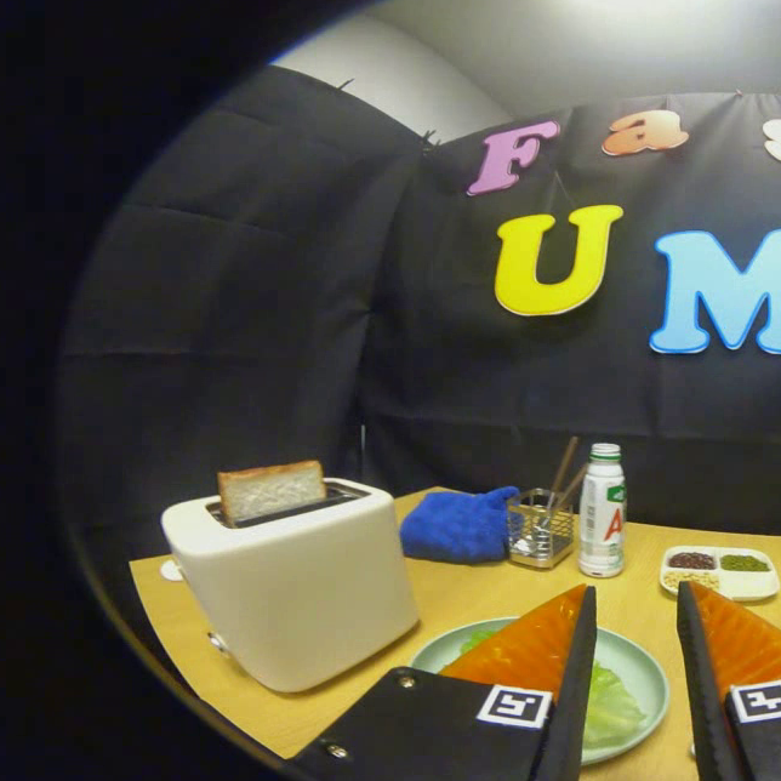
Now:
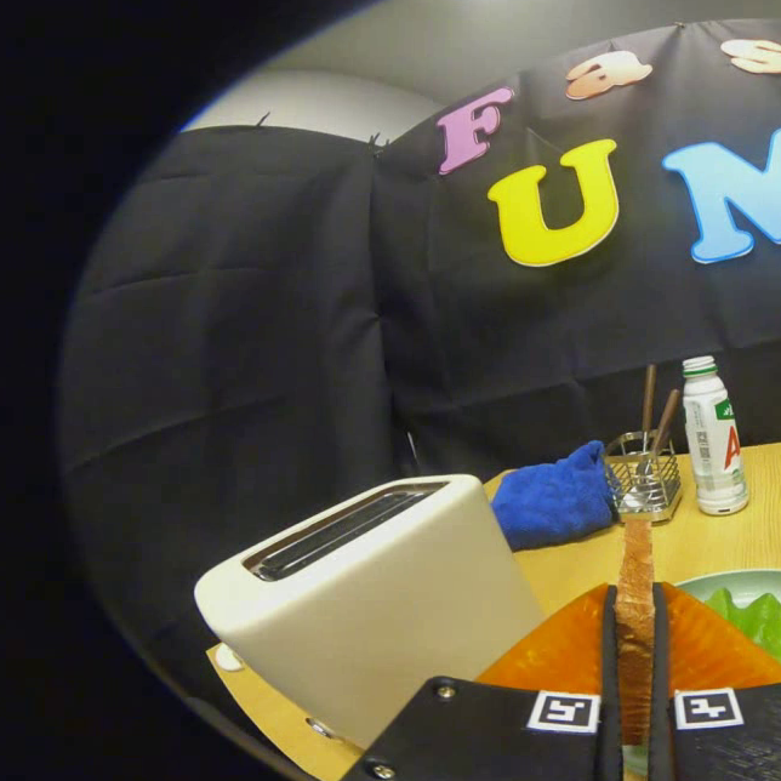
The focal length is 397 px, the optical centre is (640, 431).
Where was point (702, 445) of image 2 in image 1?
[590, 517]
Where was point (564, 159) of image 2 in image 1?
[573, 215]
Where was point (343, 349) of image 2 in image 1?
[329, 334]
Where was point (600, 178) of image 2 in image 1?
[597, 244]
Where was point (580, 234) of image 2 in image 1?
[560, 295]
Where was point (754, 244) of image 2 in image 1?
[708, 344]
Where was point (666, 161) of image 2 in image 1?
[659, 242]
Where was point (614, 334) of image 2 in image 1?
[560, 394]
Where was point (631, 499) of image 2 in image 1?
[523, 543]
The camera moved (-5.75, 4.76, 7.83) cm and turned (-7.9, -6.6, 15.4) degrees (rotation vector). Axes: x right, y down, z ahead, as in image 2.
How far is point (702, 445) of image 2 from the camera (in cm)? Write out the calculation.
In image 1: (590, 517)
Lens distortion: too large to triangulate
Depth by eye: about 45.4 cm
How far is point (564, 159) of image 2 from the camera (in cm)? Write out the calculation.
In image 1: (573, 215)
Lens distortion: too large to triangulate
Depth by eye: about 66.4 cm
